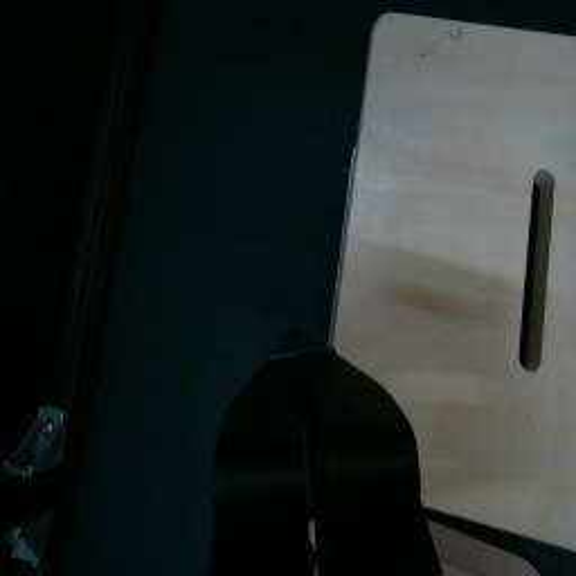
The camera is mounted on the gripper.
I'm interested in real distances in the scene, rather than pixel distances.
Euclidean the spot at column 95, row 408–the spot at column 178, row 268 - 9.8 cm
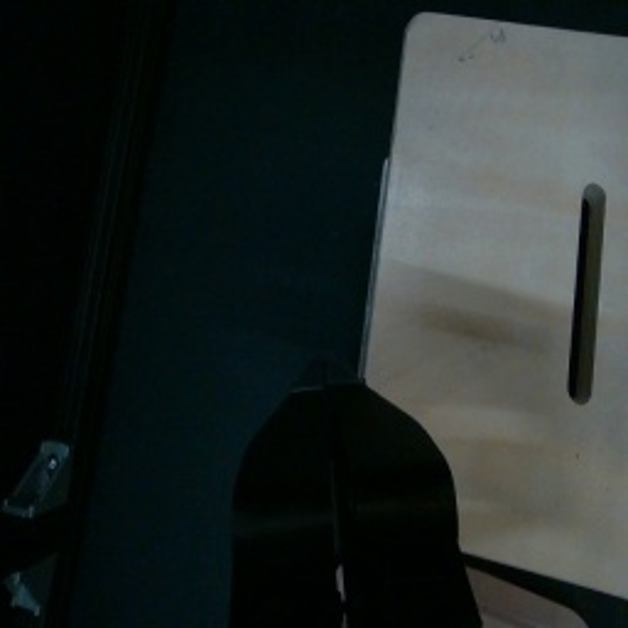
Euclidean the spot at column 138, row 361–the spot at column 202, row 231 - 7.8 cm
